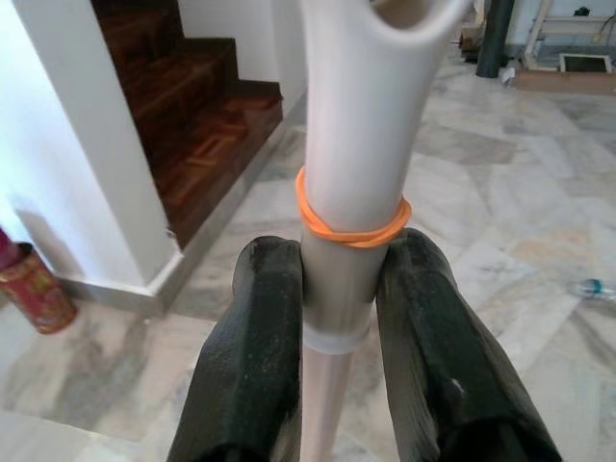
The distance between the camera and the small plastic bottle at 588,287 comes out to 983 millimeters.
Looking through the camera, pixel 388,161 is about 66 millimeters away.
Between pixel 109,166 and pixel 208,242, the one closer to the camera is pixel 109,166.
